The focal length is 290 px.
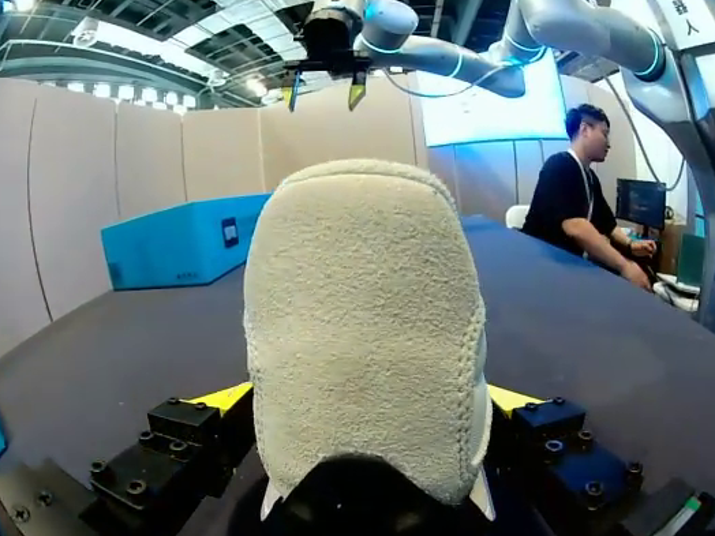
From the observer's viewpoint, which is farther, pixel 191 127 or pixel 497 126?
pixel 191 127

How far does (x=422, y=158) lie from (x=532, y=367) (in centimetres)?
224.7

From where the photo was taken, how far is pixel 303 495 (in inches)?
1.58

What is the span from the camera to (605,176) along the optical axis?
164.8 centimetres

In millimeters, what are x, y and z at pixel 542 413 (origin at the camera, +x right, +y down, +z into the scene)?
(52, 41, 62)

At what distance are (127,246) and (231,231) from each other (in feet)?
0.744

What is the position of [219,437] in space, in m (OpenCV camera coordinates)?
(-0.040, 0.047, 0.065)

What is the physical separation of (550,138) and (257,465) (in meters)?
1.914

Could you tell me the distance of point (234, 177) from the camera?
2507 mm

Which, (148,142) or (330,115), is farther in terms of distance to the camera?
(330,115)

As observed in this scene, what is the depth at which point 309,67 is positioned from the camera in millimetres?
373

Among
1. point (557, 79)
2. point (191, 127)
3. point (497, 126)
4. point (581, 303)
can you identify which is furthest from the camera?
point (191, 127)

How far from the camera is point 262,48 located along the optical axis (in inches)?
159.85

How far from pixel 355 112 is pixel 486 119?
114.6 cm

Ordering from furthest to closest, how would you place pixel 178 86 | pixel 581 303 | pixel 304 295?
1. pixel 178 86
2. pixel 581 303
3. pixel 304 295

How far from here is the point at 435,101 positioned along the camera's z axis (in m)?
1.787

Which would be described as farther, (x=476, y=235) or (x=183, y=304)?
(x=476, y=235)

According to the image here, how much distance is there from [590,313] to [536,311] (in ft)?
0.202

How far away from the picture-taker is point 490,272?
1.221 feet

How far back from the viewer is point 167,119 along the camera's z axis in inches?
72.94

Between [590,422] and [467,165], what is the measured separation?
2.202 m

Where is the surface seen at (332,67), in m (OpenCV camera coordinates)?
(-0.043, -0.322, 0.381)

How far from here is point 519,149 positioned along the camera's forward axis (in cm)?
177.0
